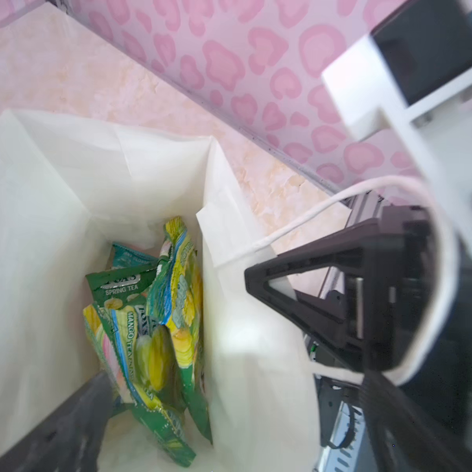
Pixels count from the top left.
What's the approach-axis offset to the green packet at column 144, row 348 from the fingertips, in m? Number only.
0.093
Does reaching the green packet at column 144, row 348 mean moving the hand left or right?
left
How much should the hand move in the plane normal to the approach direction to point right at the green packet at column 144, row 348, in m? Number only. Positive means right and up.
-0.076, -0.089
